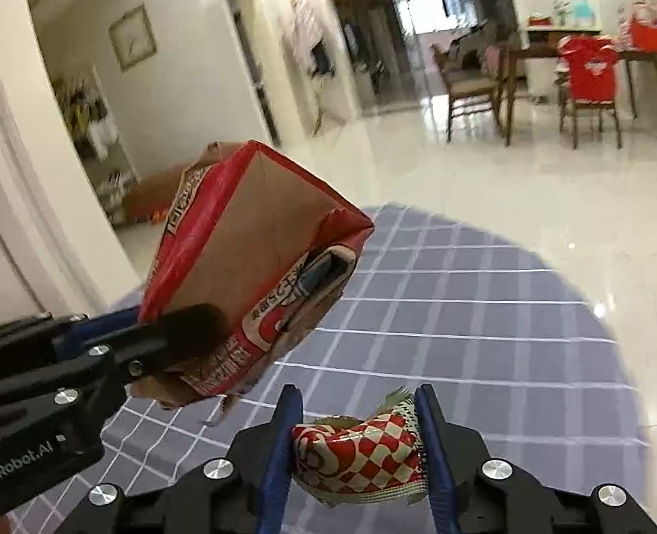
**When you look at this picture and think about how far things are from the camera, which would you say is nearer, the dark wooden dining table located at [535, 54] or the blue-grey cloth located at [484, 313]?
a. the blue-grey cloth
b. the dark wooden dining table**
a.

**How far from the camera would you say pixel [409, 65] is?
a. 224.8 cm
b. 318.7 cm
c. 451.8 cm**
c.

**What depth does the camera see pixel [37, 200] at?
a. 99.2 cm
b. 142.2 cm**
b.

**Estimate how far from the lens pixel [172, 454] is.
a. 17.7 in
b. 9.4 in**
b.

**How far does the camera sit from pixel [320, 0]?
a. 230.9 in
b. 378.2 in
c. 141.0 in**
c.

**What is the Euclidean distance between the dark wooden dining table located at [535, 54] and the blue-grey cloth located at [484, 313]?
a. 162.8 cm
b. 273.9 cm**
b.

